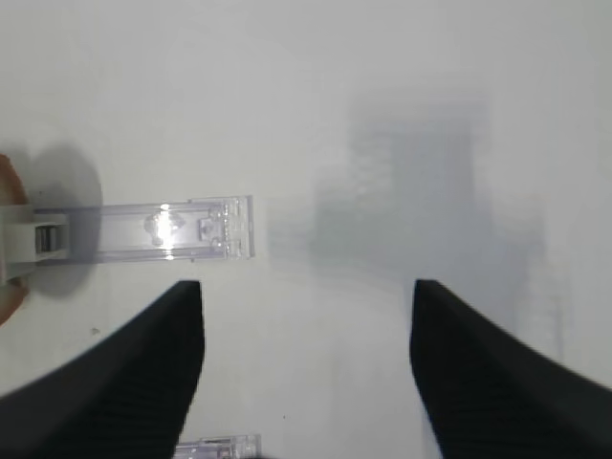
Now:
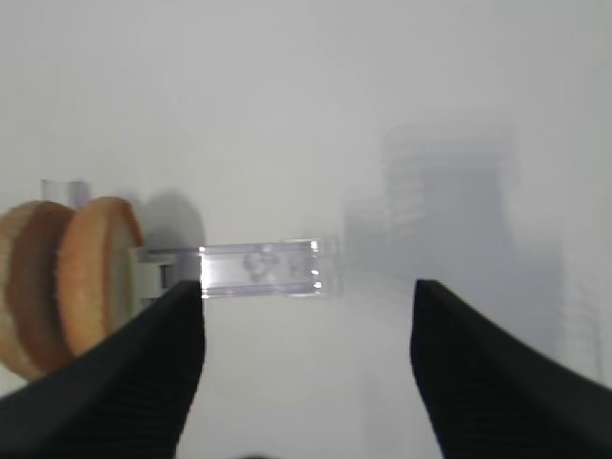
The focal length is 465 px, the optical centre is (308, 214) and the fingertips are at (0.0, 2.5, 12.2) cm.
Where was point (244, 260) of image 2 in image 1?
[145, 222]
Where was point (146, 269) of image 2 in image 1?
[20, 230]
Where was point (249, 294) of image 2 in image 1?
[149, 258]
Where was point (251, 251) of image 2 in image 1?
[155, 211]
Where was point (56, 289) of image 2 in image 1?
out of view
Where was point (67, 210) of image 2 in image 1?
out of view
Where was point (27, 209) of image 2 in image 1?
out of view
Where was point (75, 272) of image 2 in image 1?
out of view
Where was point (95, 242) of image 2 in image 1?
out of view
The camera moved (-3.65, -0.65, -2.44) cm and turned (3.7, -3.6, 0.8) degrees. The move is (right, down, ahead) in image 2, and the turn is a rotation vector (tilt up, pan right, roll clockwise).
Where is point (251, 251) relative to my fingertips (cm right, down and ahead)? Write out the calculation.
Match in image 1: (155, 211)
Lens distortion: small
With the camera's turn undone = (155, 211) rotated by (-3.7, 3.6, -0.8) degrees = (187, 243)
Disparity in x = 187 - 251 = -64 px
Pixels from centre = 187 - 308 = -121 px
Depth = (focal length * move right - pixels from centre * move ahead) / disparity = (465 * (-3.65) - (-121) * (-2.44)) / (-64) = (-1697.25 - 295.24) / (-64) = -1992.49 / (-64) = 31.1 cm
Right of the camera = (x - centre x) * depth / focal length = (251 - 308) * 31.1 / 465 = -3.8 cm
Down from the camera = (y - centre y) * depth / focal length = (251 - 214) * 31.1 / 465 = 2.5 cm
Offset = (right, down, depth) - fingertips = (-3.8, 2.5, 31.1) - (0.0, 2.5, 12.2) = (-3.8, 0.0, 18.9) cm
Would the fingertips close on that exact spot? no
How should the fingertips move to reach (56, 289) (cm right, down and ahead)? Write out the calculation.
Match in image 1: out of view, so can't triangulate
Depth: about 23.2 cm
Right of the camera: about -12.4 cm
Down from the camera: about 3.7 cm
Offset = (right, down, depth) - fingertips = (-12.4, 3.7, 23.2) - (0.0, 2.5, 12.2) = (-12.4, 1.2, 11.0) cm
Would the fingertips close on that exact spot? no
